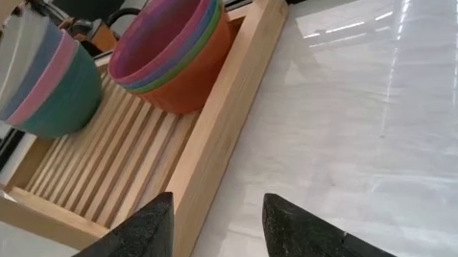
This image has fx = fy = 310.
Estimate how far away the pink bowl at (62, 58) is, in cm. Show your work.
True span: about 12.7 cm
Opposite edges: (19, 124), (72, 38)
Span in pixels = sqrt((72 - 19)^2 + (124 - 38)^2) = 101 px
Depth = focal length * true span / span in pixels = 310 * 12.7 / 101 = 39.0 cm
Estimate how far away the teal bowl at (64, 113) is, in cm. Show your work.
True span: about 11.7 cm
Opposite edges: (42, 137), (95, 68)
Span in pixels = sqrt((95 - 42)^2 + (137 - 68)^2) = 87 px
Depth = focal length * true span / span in pixels = 310 * 11.7 / 87 = 41.7 cm
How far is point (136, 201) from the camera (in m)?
0.275
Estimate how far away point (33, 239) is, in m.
0.377
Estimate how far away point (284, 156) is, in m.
0.202
